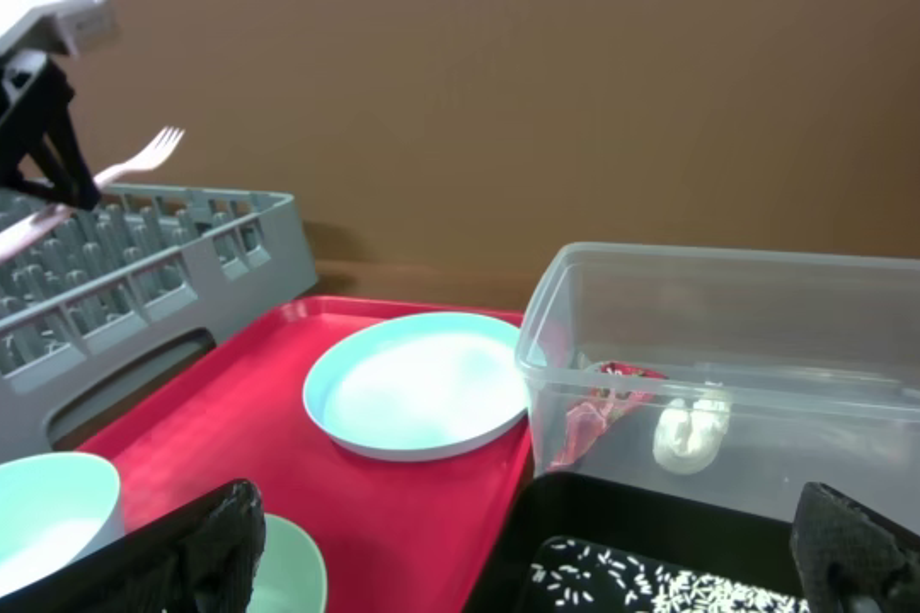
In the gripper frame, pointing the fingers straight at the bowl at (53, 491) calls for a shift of 27.1 cm to the left and 15.5 cm down.
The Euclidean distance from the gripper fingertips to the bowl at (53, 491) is 35.4 cm.
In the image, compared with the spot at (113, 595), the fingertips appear higher.
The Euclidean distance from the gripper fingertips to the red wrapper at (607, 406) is 19.1 cm.
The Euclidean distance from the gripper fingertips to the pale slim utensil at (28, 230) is 41.7 cm.
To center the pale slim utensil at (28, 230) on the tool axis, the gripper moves 32.1 cm to the left and 3.1 cm down.
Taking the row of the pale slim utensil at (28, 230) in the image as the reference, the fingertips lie below it.
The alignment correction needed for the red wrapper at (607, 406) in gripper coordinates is 3.9 cm to the right and 9.2 cm down.
